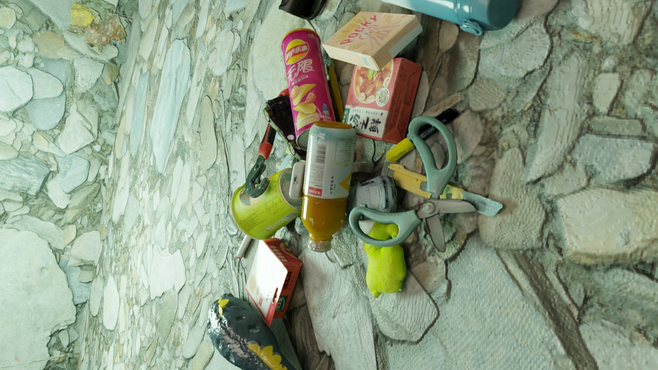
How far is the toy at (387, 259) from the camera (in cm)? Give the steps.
Opposite edges: (380, 222), (386, 293)
Physical size across the line of sight ≈ 9.6 cm
Size in pixels = √((386 − 380)² + (293 − 222)²) = 71 px
Focal length ≈ 470 px
Distance = focal length × physical size / size in pixels = 470 × 9.6 / 71 = 63.5 cm
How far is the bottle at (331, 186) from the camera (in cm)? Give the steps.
Opposite edges: (334, 121), (320, 252)
Physical size across the line of sight ≈ 19.1 cm
Size in pixels = √((334 − 320)² + (252 − 121)²) = 132 px
Distance = focal length × physical size / size in pixels = 470 × 19.1 / 132 = 68.0 cm
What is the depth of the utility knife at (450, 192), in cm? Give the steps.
Opposite edges: (388, 168), (499, 210)
Physical size across the line of sight ≈ 15.0 cm
Size in pixels = √((499 − 388)² + (210 − 168)²) = 119 px
Distance = focal length × physical size / size in pixels = 470 × 15.0 / 119 = 59.2 cm
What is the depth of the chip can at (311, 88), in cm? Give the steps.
Opposite edges: (288, 32), (306, 149)
Physical size across the line of sight ≈ 19.8 cm
Size in pixels = √((306 − 288)² + (149 − 32)²) = 118 px
Distance = focal length × physical size / size in pixels = 470 × 19.8 / 118 = 78.9 cm
